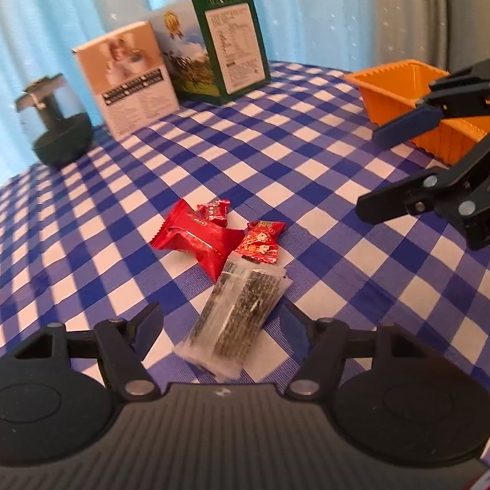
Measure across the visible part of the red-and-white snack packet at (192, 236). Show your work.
True size ≈ 6.0 cm
Edges: (164, 221), (228, 255)
Apparent size = sqrt((228 - 164)^2 + (255 - 221)^2) = 72 px
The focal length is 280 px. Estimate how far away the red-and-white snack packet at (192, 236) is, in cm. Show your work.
Distance from the camera = focal length * true size / apparent size = 280 * 6.0 / 72 = 23.3 cm
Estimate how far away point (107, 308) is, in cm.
22.1
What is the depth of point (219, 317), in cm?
17.4
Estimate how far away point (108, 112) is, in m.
0.417
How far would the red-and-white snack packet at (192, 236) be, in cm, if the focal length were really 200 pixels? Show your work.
Distance from the camera = focal length * true size / apparent size = 200 * 6.0 / 72 = 16.7 cm
